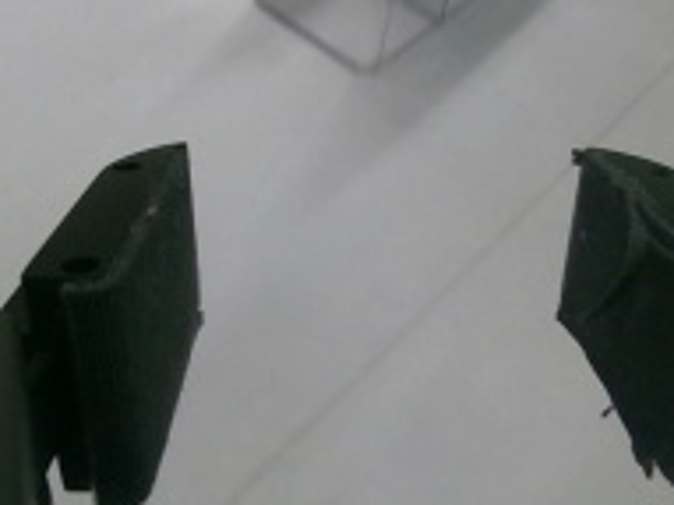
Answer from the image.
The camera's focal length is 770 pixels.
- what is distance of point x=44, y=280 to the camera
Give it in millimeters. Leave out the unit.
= 79
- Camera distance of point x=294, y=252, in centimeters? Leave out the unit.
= 22.6
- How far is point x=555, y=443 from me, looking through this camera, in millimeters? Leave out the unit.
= 200
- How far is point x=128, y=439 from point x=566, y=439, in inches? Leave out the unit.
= 5.7
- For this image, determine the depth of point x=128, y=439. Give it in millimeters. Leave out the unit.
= 85
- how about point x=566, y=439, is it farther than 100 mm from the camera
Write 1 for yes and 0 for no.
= 1
